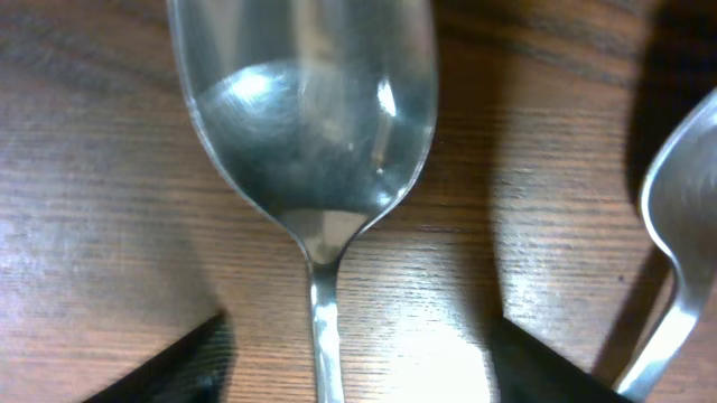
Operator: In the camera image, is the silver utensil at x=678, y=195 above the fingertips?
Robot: Yes.
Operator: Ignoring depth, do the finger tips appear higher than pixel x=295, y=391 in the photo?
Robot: Yes.
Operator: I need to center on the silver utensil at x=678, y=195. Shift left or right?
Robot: For the silver utensil at x=678, y=195, it's right.
